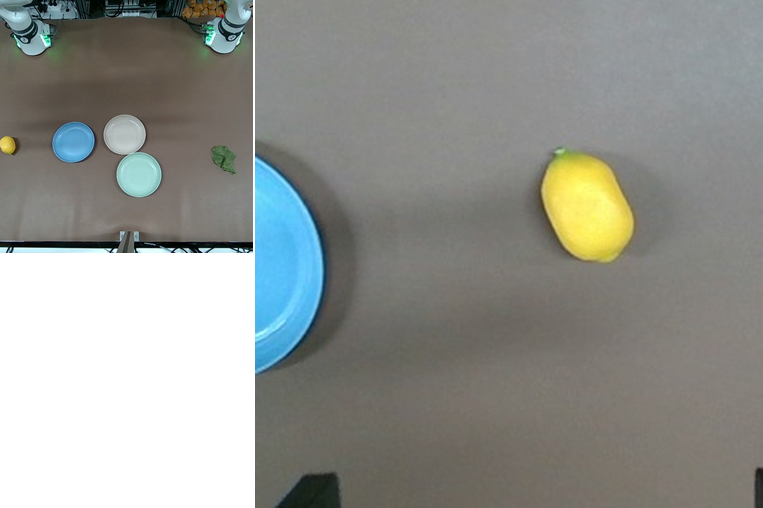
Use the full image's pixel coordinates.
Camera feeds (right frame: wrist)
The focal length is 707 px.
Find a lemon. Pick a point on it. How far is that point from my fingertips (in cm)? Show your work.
Where the fingertips would meet: at (549, 480), depth ≈ 16.4 cm
Lemon: at (587, 208), depth ≈ 51.0 cm
Forward = object depth - fingertip depth = 51.0 - 16.4 = 34.6 cm
Right of the fingertips ≈ 0.4 cm
Down from the fingertips ≈ -7.0 cm
Total distance = √(forward² + right² + down²) = √(34.6² + 0.4² + (-7.0)²) = 35.3 cm
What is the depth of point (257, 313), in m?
0.575
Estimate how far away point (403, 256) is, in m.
0.580
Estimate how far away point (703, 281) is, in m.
0.579
